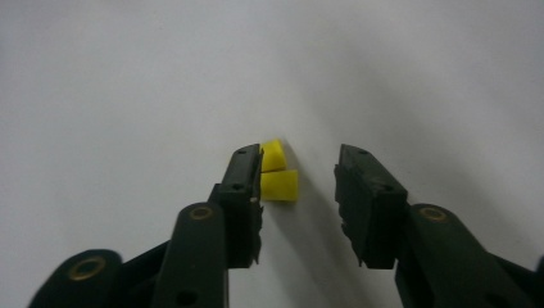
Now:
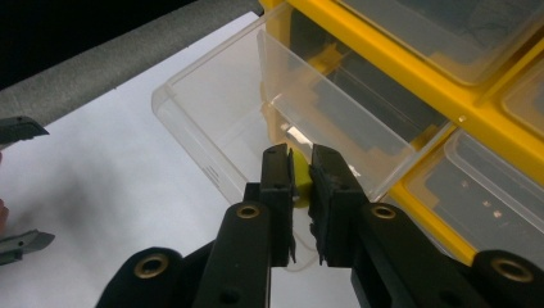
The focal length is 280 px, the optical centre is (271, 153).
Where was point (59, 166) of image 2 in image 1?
out of view
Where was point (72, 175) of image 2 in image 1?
out of view
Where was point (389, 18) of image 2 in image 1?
out of view
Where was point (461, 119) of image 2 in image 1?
out of view
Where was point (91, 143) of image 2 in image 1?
out of view
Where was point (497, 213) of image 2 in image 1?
out of view
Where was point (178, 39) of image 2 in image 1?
out of view
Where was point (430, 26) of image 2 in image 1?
out of view
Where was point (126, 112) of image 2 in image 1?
out of view
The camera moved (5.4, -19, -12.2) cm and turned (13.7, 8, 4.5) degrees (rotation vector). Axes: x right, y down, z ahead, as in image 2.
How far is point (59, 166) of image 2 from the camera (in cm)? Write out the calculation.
Same point in image 1: out of view, so can't triangulate
Depth by eye ≈ 35.0 cm
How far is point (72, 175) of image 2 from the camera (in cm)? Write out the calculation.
Same point in image 1: out of view, so can't triangulate
Depth by eye ≈ 34.5 cm
